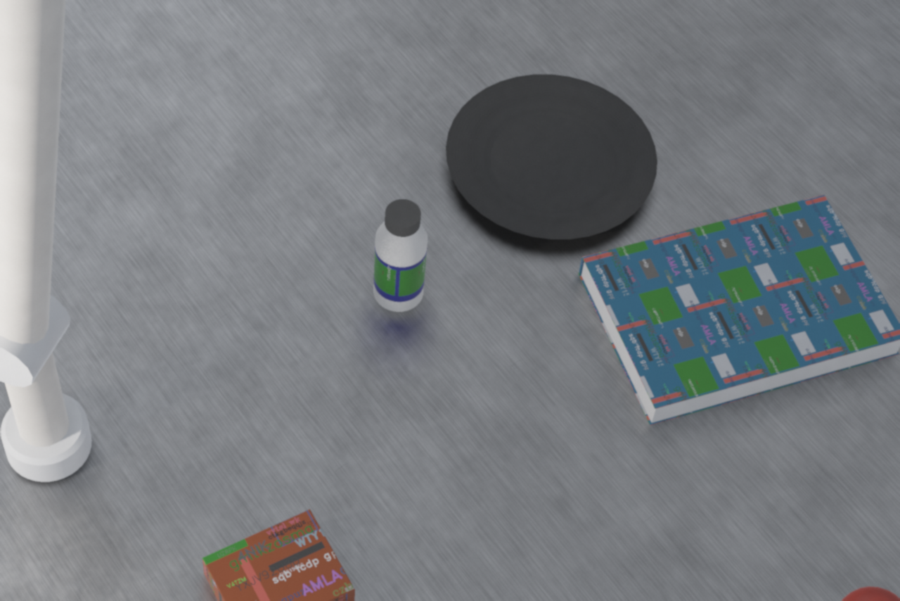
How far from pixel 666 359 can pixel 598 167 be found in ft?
0.761

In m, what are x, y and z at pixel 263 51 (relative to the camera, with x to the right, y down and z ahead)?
(-0.181, -0.241, 1.698)

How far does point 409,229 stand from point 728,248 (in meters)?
0.302

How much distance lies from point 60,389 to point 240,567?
0.197 meters

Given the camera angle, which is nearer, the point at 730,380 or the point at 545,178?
the point at 730,380

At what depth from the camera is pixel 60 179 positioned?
1595 millimetres

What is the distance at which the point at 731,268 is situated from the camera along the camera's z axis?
1548 mm

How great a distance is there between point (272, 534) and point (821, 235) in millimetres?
569

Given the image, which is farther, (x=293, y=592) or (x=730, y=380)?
(x=730, y=380)

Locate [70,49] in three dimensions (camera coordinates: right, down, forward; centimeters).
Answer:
(-36.5, -24.1, 168.5)

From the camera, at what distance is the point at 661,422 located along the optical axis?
4.876ft

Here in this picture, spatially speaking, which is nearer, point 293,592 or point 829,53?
point 293,592

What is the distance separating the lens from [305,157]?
5.336 feet

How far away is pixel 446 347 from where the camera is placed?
59.70 inches

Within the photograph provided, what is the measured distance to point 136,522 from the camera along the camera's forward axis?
1.404 meters

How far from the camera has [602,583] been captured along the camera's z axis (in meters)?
1.398

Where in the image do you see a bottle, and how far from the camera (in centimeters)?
(400, 257), 146.9 centimeters

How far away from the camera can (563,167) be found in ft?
5.355
